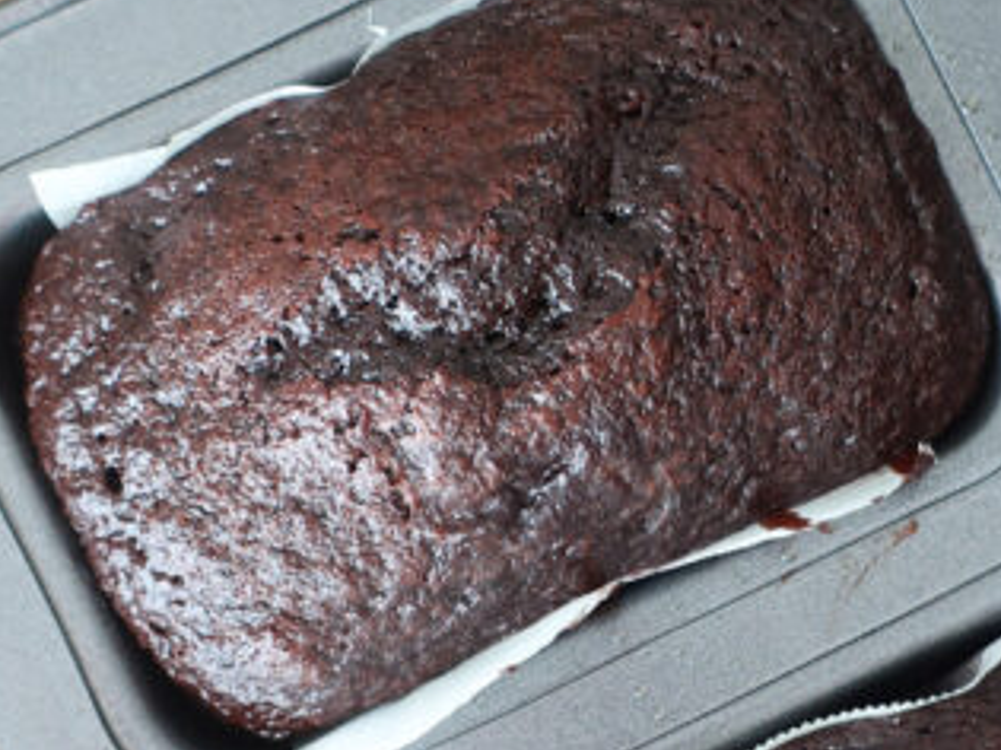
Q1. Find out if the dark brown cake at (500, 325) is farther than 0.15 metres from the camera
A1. yes

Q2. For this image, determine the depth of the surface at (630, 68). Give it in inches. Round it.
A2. 12 inches

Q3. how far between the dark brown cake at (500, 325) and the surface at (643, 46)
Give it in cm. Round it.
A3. 3 centimetres

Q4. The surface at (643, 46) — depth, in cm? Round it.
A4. 31 centimetres

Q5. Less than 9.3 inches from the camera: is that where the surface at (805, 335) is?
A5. no

